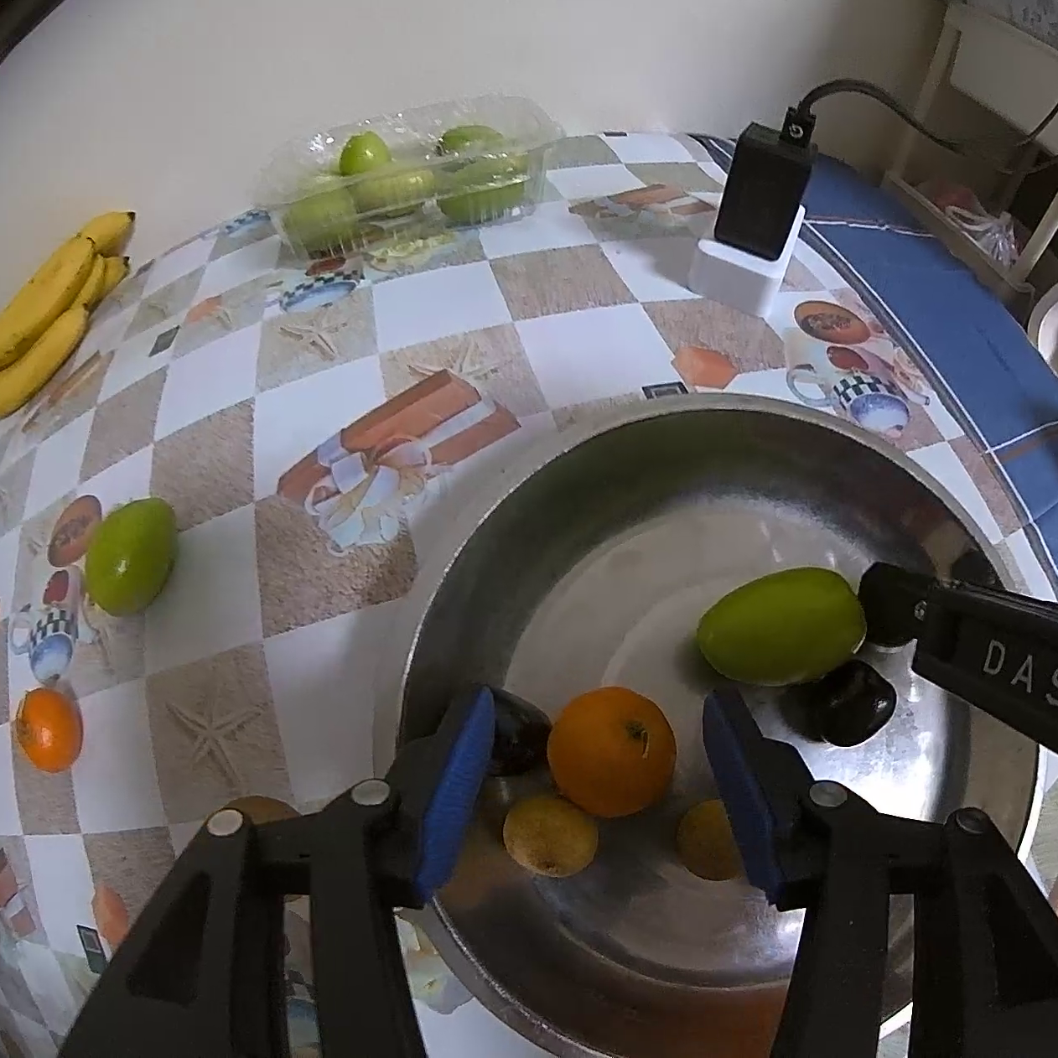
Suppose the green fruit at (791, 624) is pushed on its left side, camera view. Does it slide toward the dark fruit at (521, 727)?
No
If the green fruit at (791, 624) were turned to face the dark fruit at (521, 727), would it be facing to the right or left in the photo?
Left
